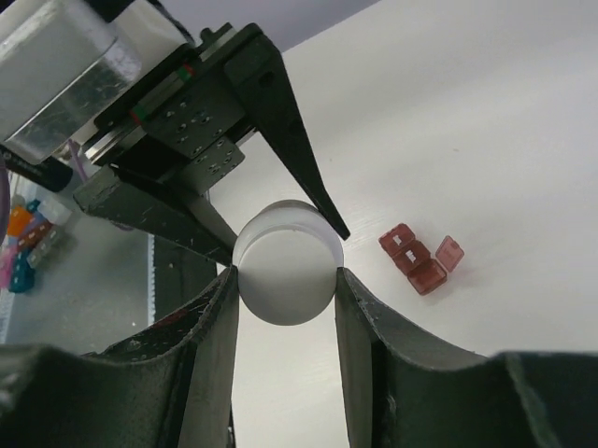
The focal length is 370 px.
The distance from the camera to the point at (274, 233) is 139 mm.
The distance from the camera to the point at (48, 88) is 89 mm.
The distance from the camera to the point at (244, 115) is 183 mm.
